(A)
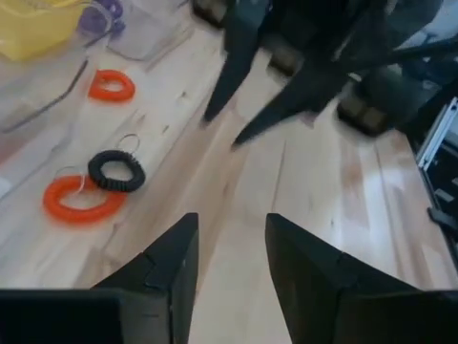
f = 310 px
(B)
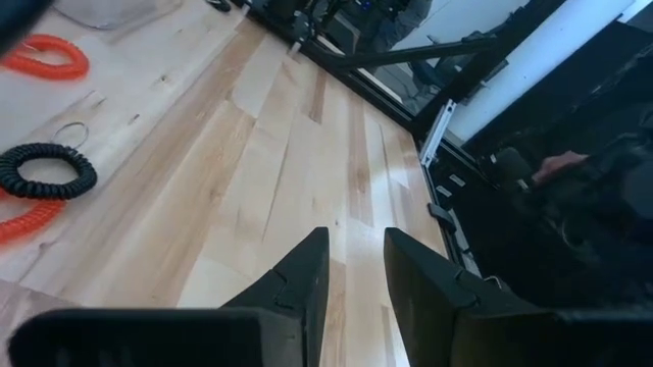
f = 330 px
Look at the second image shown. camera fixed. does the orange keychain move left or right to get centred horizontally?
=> right
